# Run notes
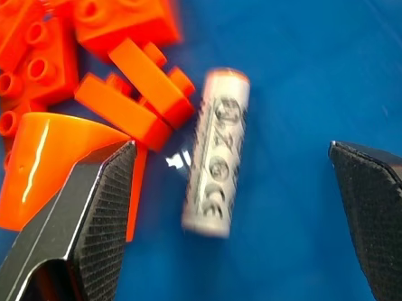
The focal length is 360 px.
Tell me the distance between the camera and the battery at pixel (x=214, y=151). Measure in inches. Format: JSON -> {"value_in": 4.1}
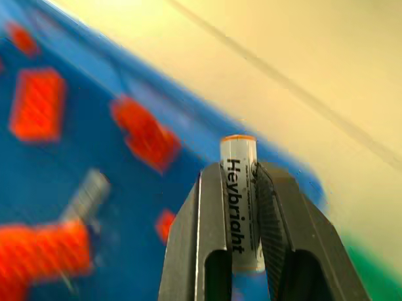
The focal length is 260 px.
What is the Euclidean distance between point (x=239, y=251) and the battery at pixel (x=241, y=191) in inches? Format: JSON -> {"value_in": 0.8}
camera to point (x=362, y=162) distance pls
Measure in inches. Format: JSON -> {"value_in": 8.6}
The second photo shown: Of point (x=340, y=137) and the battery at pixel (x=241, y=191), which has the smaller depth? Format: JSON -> {"value": "battery at pixel (x=241, y=191)"}
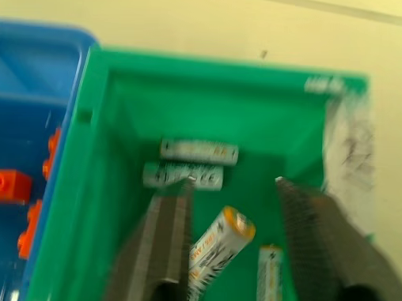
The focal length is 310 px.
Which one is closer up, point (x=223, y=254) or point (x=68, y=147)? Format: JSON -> {"value": "point (x=68, y=147)"}
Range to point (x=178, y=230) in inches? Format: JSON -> {"value_in": 2.6}
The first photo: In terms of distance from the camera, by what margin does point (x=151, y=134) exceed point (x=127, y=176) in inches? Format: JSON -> {"value_in": 0.9}
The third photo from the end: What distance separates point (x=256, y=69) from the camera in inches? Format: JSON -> {"value_in": 4.8}
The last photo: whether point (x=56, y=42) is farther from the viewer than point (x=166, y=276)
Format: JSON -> {"value": true}
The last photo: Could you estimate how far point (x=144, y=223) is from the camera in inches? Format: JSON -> {"value_in": 2.7}
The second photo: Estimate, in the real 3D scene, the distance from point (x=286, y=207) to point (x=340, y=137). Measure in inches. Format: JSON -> {"value_in": 7.5}
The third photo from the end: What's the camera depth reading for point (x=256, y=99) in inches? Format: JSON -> {"value_in": 4.7}
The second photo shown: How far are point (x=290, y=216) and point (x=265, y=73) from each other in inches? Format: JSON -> {"value_in": 8.3}
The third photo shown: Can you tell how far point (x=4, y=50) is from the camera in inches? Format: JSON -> {"value_in": 6.5}
